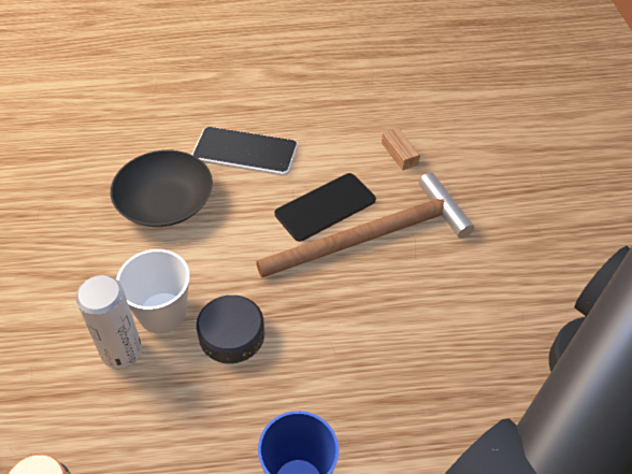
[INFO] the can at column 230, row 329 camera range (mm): 877
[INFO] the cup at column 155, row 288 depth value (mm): 936
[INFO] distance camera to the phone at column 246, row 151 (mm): 1111
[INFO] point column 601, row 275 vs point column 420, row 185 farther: point column 420, row 185
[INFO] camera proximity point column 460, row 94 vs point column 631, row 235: point column 631, row 235
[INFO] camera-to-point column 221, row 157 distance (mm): 1101
